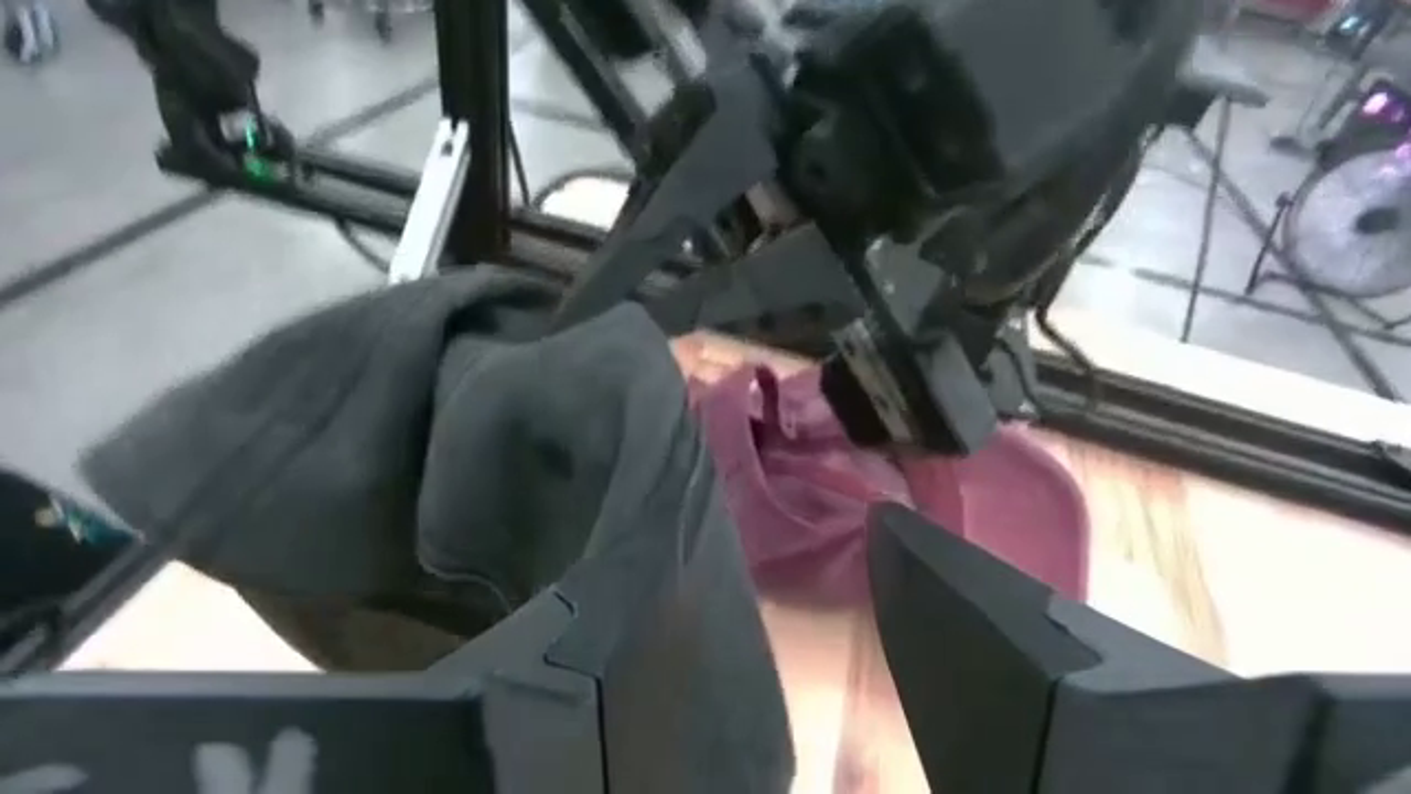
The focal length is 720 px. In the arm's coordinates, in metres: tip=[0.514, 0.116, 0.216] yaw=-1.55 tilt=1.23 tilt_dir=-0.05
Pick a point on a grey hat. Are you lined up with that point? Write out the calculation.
Grey hat: pixel (508, 477)
Spot straight below the gripper: below the image
Gap right in the image: about -0.046 m
Gap up in the image: about 0.031 m
Image right, in the arm's axes = (cos(yaw), sin(yaw)) = (cos(-1.55), sin(-1.55)) = (0.021, -1.000)
Image up, in the arm's axes = (-sin(yaw), cos(yaw)) = (1.000, 0.021)
Move = gap right * image right + gap up * image up = -0.046 * (0.021, -1.000) + 0.031 * (1.000, 0.021) = (0.030, 0.047) m
Goal = tip + move = (0.514, 0.116) + (0.030, 0.047) = (0.544, 0.163) m
Distance to move = sqrt(0.030^2 + 0.047^2) = 0.056 m
Lined up (within 0.02 m)? 0.056 >= 0.02, so no
